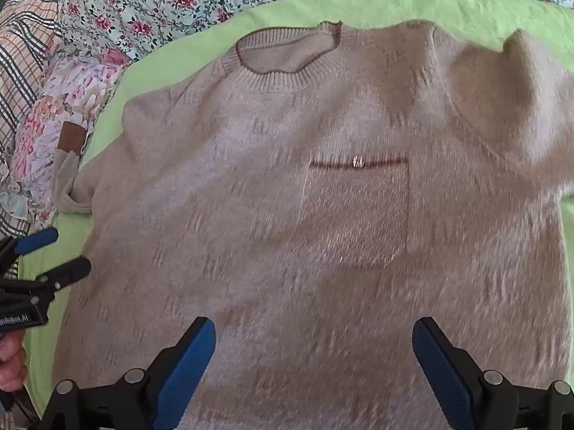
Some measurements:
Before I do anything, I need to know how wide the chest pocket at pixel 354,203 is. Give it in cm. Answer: 6.8 centimeters or so.
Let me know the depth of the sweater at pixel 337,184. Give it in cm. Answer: I'd estimate 17.7 centimeters.
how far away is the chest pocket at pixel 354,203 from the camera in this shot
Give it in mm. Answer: Maybe 170 millimeters.
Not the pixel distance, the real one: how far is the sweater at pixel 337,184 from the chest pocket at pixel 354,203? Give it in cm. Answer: It's about 1.8 centimeters.
